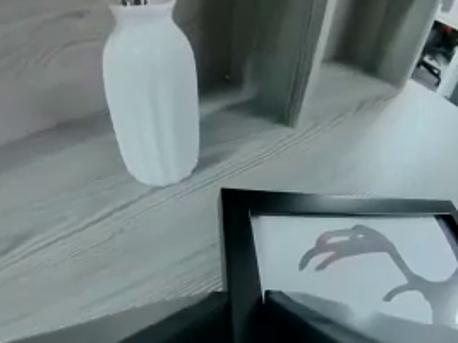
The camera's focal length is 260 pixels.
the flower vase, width about 5.6 centimetres
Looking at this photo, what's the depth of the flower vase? about 14.2 centimetres
